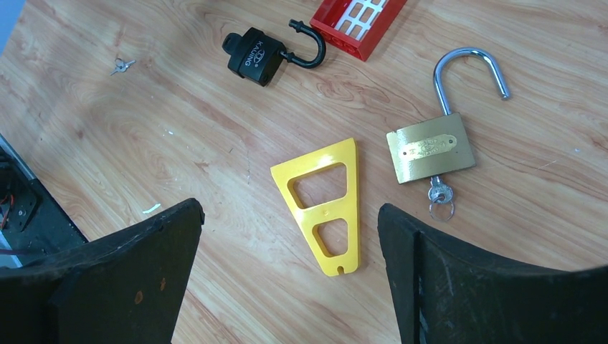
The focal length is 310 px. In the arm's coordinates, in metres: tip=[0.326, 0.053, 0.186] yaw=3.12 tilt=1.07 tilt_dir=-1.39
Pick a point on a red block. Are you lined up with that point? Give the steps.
Red block: pixel (351, 21)
Going straight down, the gripper lands at: (353, 213)
Error right in the picture ≈ 0.003 m
Error up in the picture ≈ 0.206 m
Picture right, in the arm's axes = (cos(yaw), sin(yaw)) = (cos(3.12), sin(3.12)) = (-1.000, 0.022)
Picture up, in the arm's axes = (-sin(yaw), cos(yaw)) = (-0.022, -1.000)
Move = error right × picture right + error up × picture up = 0.003 × (-1.000, 0.022) + 0.206 × (-0.022, -1.000) = (-0.008, -0.206) m
Goal = tip + move = (0.326, 0.053) + (-0.008, -0.206) = (0.318, -0.153) m
Length of the move = √((-0.008)² + (-0.206)²) = 0.206 m
Lined up (within 0.02 m)? 0.206 ≥ 0.02, so no
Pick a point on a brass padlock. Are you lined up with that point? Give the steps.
Brass padlock: pixel (431, 152)
Going straight down, the gripper lands at: (353, 213)
Error right in the picture ≈ 0.072 m
Error up in the picture ≈ 0.053 m
Picture right, in the arm's axes = (cos(yaw), sin(yaw)) = (cos(3.12), sin(3.12)) = (-1.000, 0.022)
Picture up, in the arm's axes = (-sin(yaw), cos(yaw)) = (-0.022, -1.000)
Move = error right × picture right + error up × picture up = 0.072 × (-1.000, 0.022) + 0.053 × (-0.022, -1.000) = (-0.073, -0.051) m
Goal = tip + move = (0.326, 0.053) + (-0.073, -0.051) = (0.253, 0.002) m
Length of the move = √((-0.073)² + (-0.051)²) = 0.089 m
Lined up (within 0.02 m)? 0.089 ≥ 0.02, so no
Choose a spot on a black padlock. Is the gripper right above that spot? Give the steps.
Black padlock: pixel (258, 53)
Going straight down, the gripper lands at: (353, 213)
Error right in the picture ≈ -0.101 m
Error up in the picture ≈ 0.179 m
Picture right, in the arm's axes = (cos(yaw), sin(yaw)) = (cos(3.12), sin(3.12)) = (-1.000, 0.022)
Picture up, in the arm's axes = (-sin(yaw), cos(yaw)) = (-0.022, -1.000)
Move = error right × picture right + error up × picture up = -0.101 × (-1.000, 0.022) + 0.179 × (-0.022, -1.000) = (0.097, -0.181) m
Goal = tip + move = (0.326, 0.053) + (0.097, -0.181) = (0.423, -0.128) m
Length of the move = √(0.097² + (-0.181)²) = 0.205 m
Lined up (within 0.02 m)? 0.205 ≥ 0.02, so no
